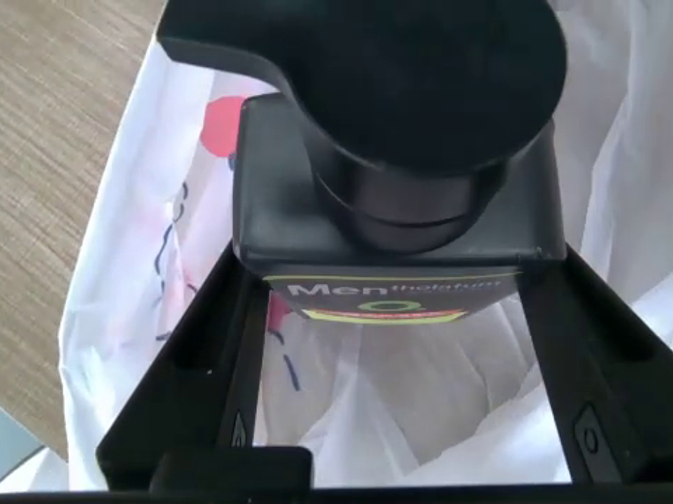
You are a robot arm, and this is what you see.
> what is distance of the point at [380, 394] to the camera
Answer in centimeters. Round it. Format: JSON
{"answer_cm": 22}
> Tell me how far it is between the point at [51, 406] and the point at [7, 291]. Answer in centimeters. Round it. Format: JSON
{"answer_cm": 6}
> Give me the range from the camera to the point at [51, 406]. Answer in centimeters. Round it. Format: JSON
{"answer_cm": 23}
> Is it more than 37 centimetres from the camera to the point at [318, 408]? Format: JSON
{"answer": false}
